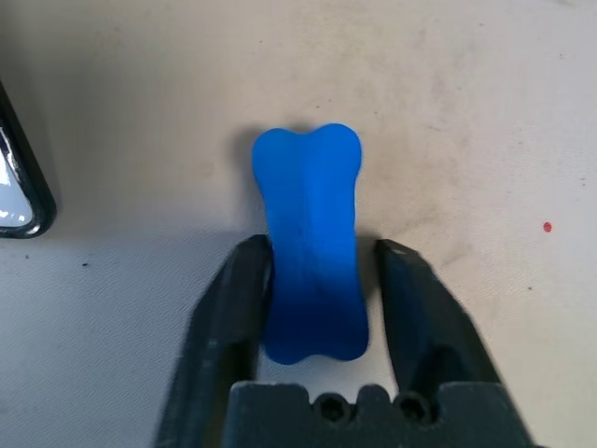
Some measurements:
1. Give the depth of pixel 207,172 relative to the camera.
About 12.8 centimeters.
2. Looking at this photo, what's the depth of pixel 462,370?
7.1 centimeters, roughly.
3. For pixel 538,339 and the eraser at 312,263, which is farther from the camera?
pixel 538,339
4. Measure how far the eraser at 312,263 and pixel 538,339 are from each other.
I get 9.4 centimeters.
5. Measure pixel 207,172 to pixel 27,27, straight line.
approx 7.9 centimeters
